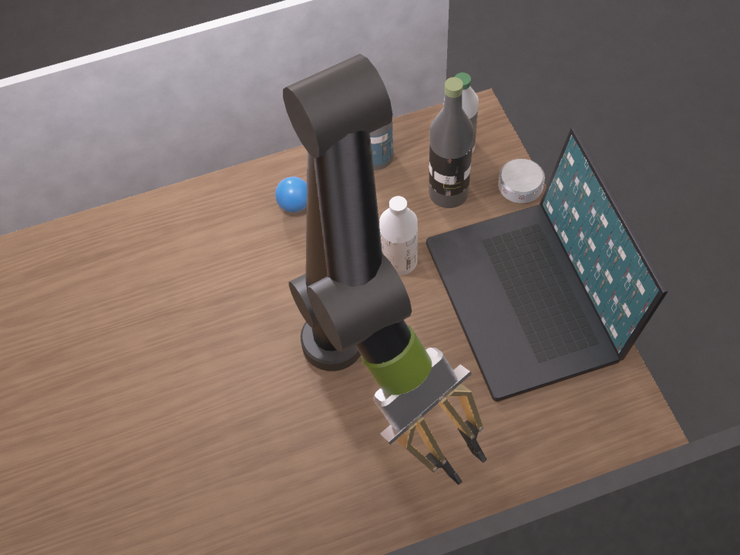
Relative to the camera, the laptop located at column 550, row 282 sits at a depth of 1.82 meters.
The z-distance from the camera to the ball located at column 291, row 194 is 1.88 meters.
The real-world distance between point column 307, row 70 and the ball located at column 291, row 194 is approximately 0.46 meters.
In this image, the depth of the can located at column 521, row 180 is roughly 1.91 meters.
